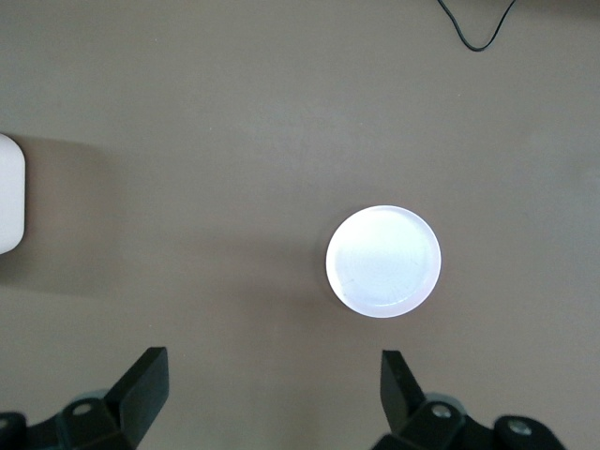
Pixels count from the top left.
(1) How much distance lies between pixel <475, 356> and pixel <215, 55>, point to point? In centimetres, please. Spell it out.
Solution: Sixty-six centimetres.
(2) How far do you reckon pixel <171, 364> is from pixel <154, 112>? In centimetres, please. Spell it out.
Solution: Forty-three centimetres.
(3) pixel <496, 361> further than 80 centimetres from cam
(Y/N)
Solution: N.
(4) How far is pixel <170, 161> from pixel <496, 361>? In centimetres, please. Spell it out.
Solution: Sixty-five centimetres.
